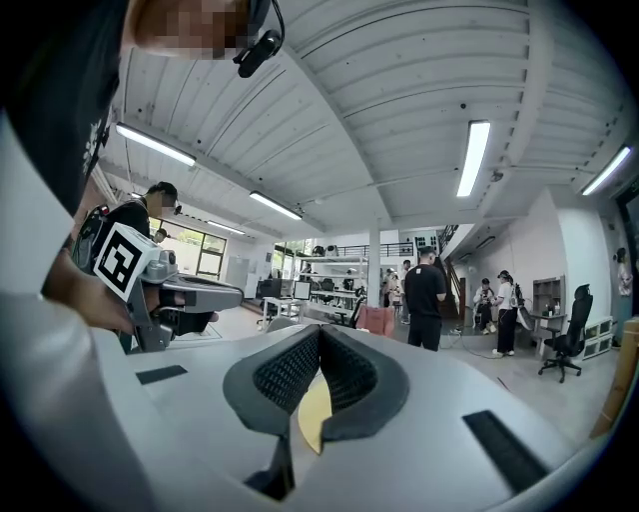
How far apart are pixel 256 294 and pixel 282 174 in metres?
4.798

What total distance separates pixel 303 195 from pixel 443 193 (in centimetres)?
265.4

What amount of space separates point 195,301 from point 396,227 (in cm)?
375.8

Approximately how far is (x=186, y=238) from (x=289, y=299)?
4.411 meters

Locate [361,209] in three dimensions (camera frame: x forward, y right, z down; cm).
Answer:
(323.6, 92.1, -93.3)

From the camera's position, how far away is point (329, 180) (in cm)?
239.9

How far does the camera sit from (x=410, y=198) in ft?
8.330

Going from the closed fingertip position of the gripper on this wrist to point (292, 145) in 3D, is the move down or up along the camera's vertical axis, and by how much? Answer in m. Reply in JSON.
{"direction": "up", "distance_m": 1.440}

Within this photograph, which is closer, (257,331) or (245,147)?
(245,147)

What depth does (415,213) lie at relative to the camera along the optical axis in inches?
118.82

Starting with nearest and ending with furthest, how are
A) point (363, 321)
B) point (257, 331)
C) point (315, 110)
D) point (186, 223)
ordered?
1. point (315, 110)
2. point (363, 321)
3. point (257, 331)
4. point (186, 223)

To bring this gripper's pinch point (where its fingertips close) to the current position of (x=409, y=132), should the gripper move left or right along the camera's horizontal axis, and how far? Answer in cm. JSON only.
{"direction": "right", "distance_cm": 100.8}

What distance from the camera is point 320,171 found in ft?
7.246

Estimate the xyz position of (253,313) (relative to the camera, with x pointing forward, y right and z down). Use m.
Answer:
(4.554, -2.215, 2.040)

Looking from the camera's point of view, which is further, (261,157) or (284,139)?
(261,157)

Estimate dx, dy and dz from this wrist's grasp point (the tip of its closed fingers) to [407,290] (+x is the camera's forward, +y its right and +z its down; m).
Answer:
(1.560, 1.070, 0.421)

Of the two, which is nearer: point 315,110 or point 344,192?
point 315,110

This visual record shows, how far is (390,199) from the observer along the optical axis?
2.694 meters

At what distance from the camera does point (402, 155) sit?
164.8 cm

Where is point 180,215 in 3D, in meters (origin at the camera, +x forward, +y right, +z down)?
(4.081, -4.861, -1.249)

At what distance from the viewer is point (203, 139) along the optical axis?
4.985 ft

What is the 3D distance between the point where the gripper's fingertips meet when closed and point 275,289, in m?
3.578

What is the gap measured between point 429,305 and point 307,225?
12.203 ft

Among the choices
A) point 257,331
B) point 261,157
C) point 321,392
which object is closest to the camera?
point 321,392

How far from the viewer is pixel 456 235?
346.0 centimetres

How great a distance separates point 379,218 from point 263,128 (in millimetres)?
3058

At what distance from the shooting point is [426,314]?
137.5 cm
